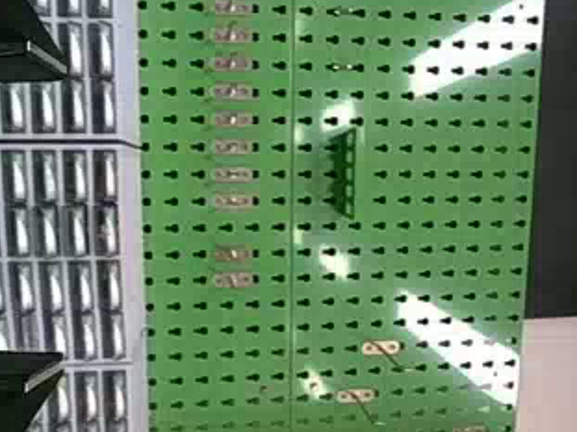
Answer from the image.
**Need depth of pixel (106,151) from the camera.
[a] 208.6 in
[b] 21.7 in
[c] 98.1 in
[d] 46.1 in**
[b]

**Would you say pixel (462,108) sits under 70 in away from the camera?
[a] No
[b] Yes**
[b]

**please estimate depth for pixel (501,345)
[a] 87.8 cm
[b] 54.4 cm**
[a]

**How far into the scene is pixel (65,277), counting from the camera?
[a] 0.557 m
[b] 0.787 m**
[a]

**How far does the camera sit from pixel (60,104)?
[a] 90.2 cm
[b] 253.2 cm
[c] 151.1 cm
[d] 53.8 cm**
[d]

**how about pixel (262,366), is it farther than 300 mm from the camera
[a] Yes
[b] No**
[a]

